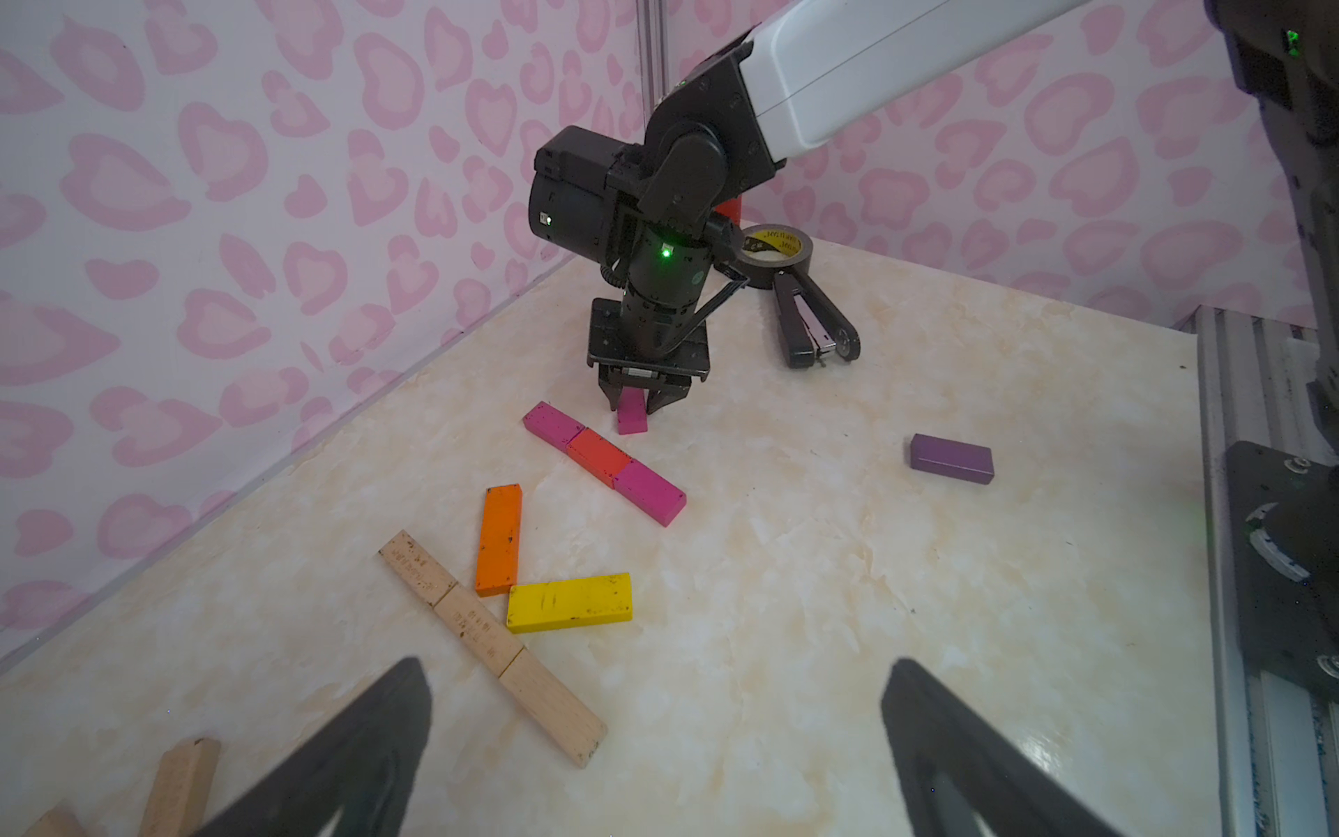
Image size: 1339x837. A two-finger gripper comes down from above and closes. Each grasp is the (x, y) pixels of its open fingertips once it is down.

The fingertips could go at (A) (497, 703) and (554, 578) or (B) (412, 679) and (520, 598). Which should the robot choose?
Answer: A

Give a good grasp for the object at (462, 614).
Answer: [[455, 662], [538, 569]]

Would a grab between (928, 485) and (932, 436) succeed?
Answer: Yes

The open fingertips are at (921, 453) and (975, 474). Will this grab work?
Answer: No

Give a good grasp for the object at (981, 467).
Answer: [[895, 444], [1003, 483]]

